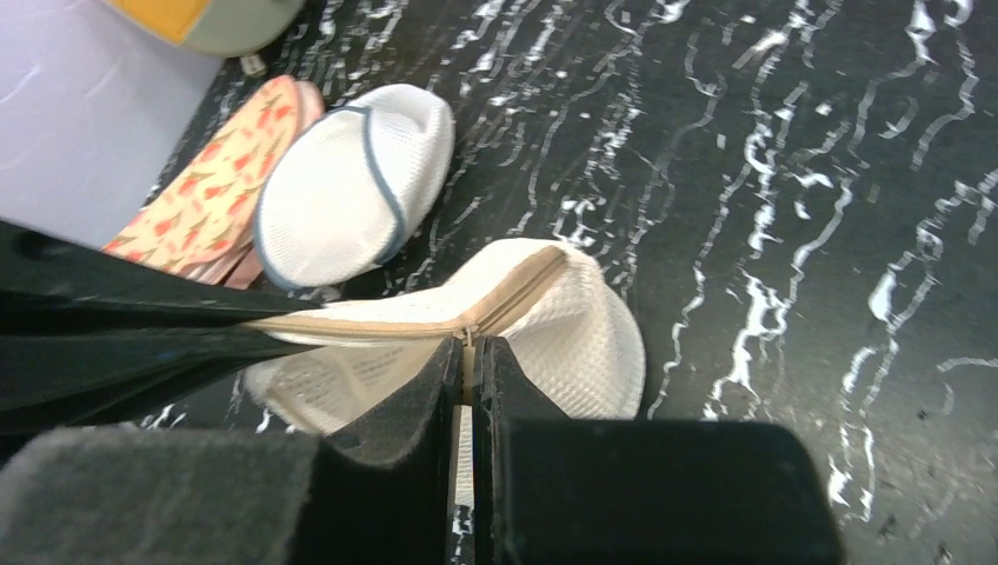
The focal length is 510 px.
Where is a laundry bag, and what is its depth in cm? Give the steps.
Location: (354, 183)
Endpoints: (271, 279), (437, 97)
Apparent size = √((437 − 271)² + (279 − 97)²) = 246 px
Actual size ≈ 19.8 cm
Depth = focal length × actual size / apparent size = 510 × 19.8 / 246 = 41.0 cm
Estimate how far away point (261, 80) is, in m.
0.603
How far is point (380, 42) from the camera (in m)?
0.523
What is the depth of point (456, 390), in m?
0.117
